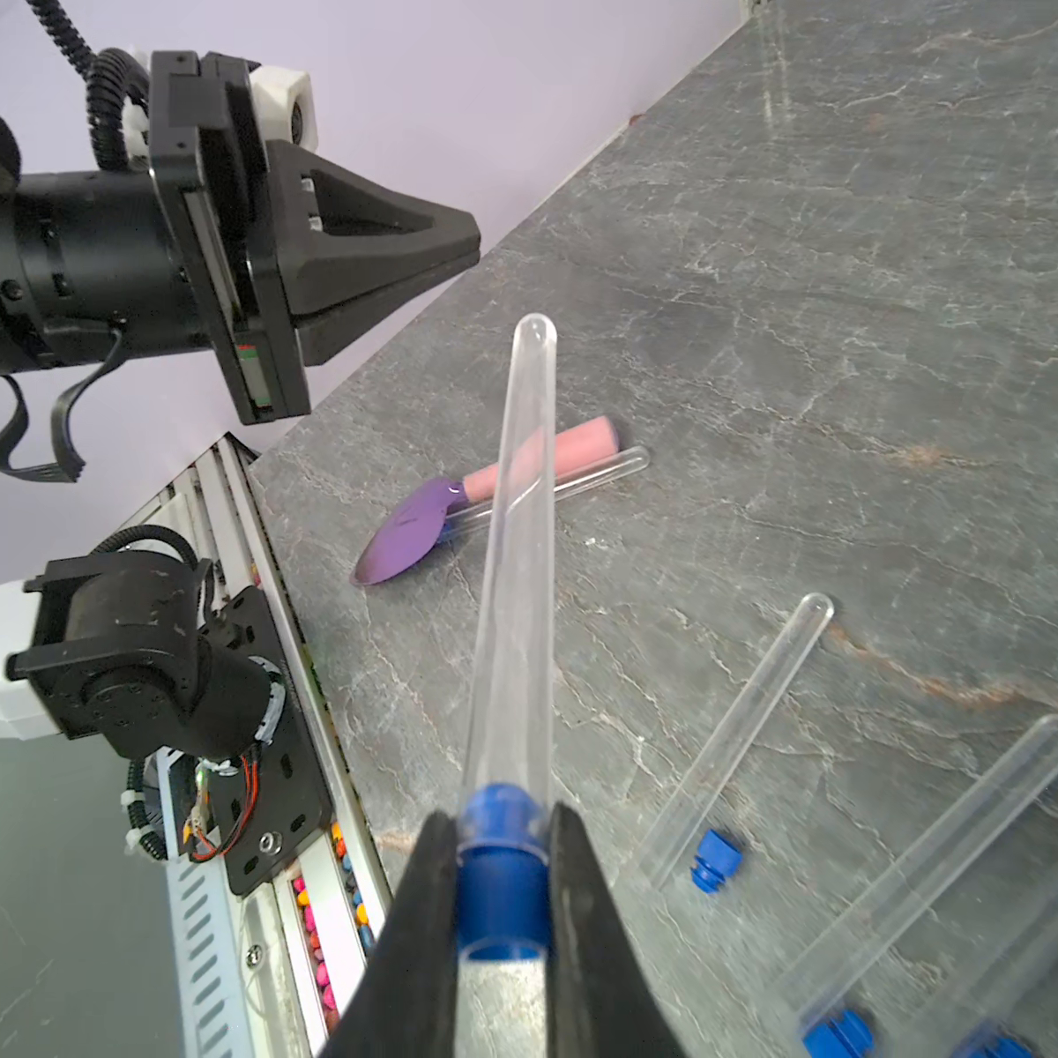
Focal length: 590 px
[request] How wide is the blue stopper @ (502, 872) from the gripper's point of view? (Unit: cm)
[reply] 1.2 cm
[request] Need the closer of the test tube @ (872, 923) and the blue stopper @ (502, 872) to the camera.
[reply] the blue stopper
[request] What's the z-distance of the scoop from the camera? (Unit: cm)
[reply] 37.3 cm
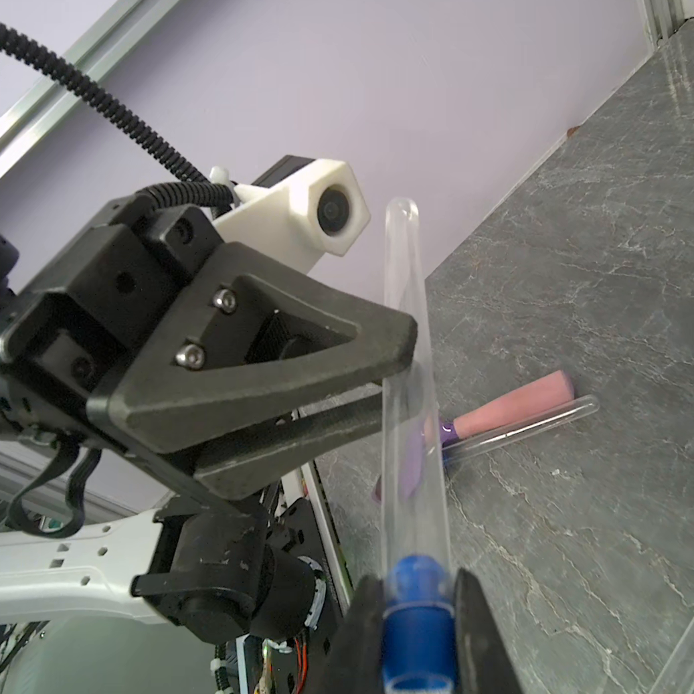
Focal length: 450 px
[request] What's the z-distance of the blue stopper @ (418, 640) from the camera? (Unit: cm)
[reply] 7.9 cm
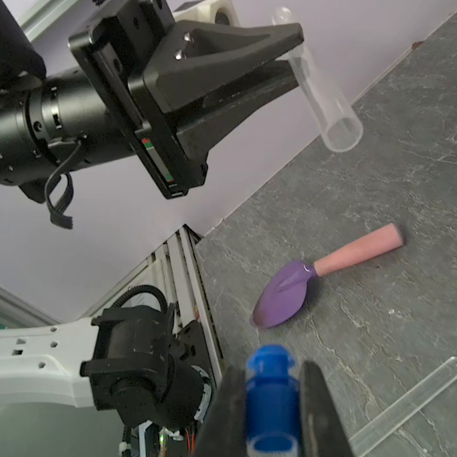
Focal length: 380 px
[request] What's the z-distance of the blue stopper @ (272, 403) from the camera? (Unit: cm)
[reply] 8.4 cm
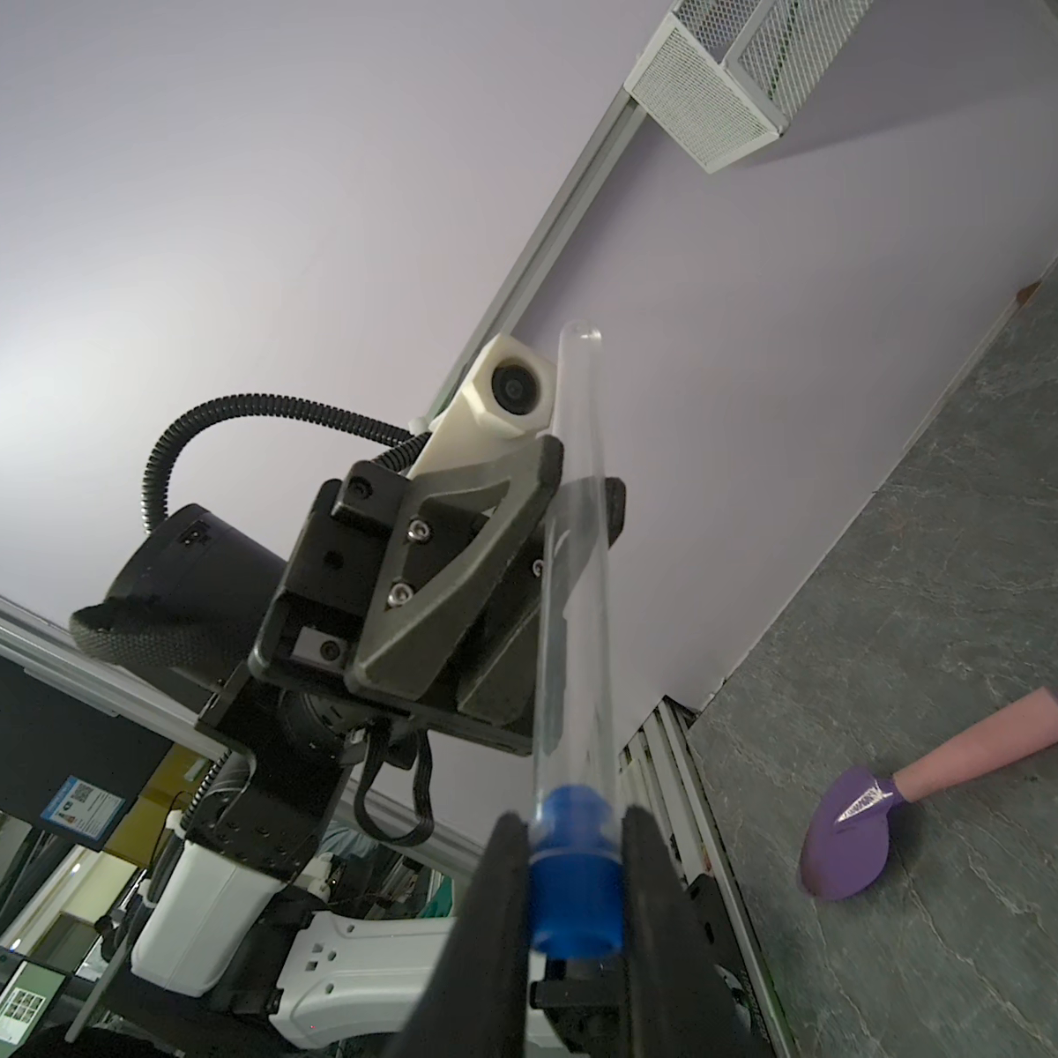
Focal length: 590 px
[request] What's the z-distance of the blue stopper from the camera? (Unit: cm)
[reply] 8.5 cm
